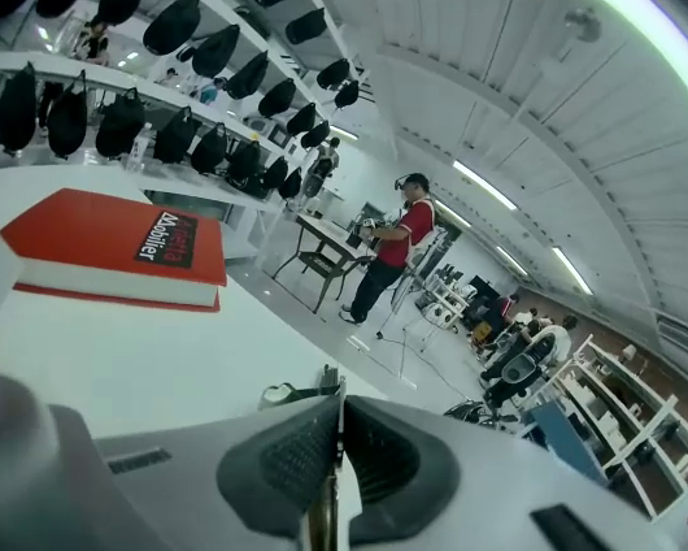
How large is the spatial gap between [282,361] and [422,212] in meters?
1.499

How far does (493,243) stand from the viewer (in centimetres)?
407.5

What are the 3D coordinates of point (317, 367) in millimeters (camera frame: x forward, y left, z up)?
(204, 30, -103)

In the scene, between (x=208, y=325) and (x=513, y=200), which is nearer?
(x=208, y=325)

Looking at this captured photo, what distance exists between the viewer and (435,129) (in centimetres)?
279.1

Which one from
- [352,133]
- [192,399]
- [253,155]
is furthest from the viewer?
[352,133]

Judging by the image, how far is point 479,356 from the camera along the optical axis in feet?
11.551

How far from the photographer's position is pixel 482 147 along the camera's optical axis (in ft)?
7.780

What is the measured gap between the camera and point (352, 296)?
98.26 inches

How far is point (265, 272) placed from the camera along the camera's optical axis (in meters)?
1.893

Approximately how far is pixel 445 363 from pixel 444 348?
48.8 centimetres

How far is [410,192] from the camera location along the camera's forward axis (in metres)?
1.492

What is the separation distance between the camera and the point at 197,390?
0.371 ft

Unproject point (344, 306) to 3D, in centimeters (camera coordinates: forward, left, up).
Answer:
(213.5, -0.7, -33.6)

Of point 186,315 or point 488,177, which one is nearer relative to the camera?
point 186,315

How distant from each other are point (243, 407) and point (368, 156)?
5140 mm

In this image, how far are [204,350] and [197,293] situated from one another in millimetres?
52
